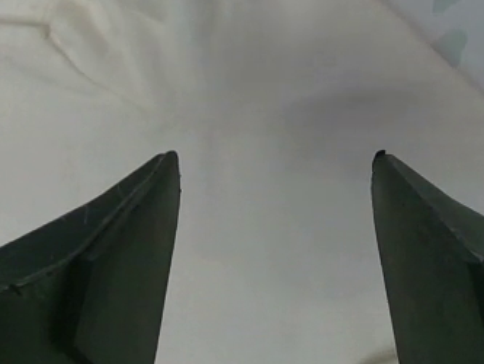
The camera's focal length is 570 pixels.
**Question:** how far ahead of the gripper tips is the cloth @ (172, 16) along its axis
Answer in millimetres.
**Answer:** 58mm.

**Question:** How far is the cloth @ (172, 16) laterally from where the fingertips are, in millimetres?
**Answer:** Left: 33mm.

